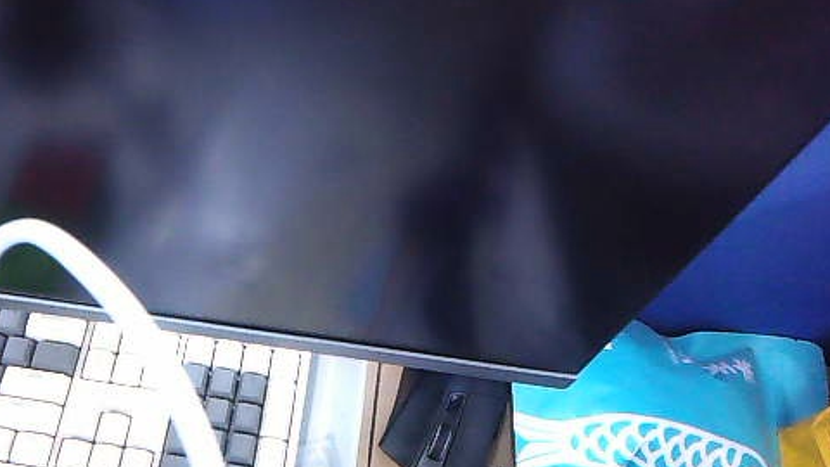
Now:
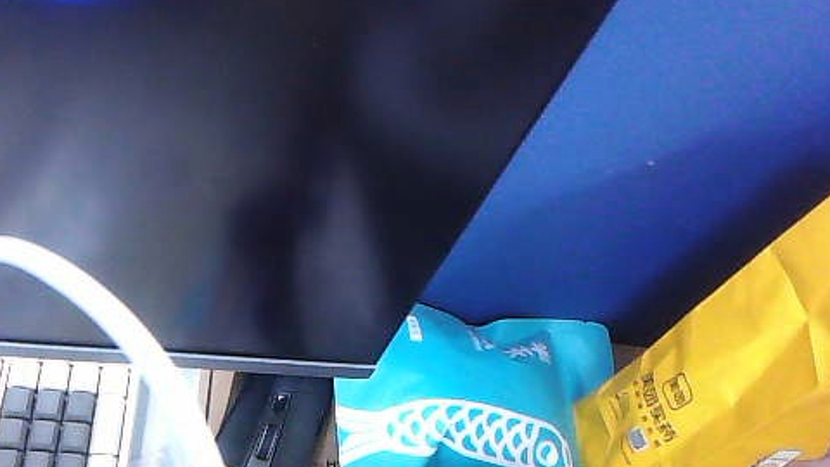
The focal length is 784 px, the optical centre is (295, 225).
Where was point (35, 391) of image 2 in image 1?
[210, 369]
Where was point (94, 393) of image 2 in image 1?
[265, 375]
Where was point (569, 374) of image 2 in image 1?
[776, 397]
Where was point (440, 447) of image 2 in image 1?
[629, 465]
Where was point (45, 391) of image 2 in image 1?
[219, 370]
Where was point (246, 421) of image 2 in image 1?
[416, 419]
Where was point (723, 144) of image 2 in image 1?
out of view
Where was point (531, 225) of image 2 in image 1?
[750, 231]
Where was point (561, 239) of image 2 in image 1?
[783, 248]
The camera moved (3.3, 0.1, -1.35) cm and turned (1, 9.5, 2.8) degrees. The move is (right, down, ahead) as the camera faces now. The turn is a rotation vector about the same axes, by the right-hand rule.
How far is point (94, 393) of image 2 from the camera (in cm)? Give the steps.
Match in image 1: (265, 375)
Lens distortion: small
With the camera's turn undone = (265, 375) rotated by (-1, -9.5, -2.8) degrees = (140, 397)
Parallax in x = 140 - 94 = 46 px
Pixels from centre = 140 - 295 = -155 px
Depth = (focal length * move right - pixels from centre * move ahead) / parallax = (784 * 3.3 - (-155) * (-1.35)) / 46 = (2587.2 - 209.25) / 46 = 2377.95 / 46 = 51.7 cm
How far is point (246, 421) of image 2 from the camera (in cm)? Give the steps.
Match in image 1: (416, 419)
Lens distortion: small
With the camera's turn undone = (416, 419) rotated by (-1, -9.5, -2.8) degrees = (295, 428)
Parallax in x = 295 - 246 = 49 px
Pixels from centre = 295 - 295 = 0 px
Depth = (focal length * move right - pixels from centre * move ahead) / parallax = (784 * 3.3 - 0 * (-1.35)) / 49 = (2587.2 - 0) / 49 = 2587.2 / 49 = 52.8 cm
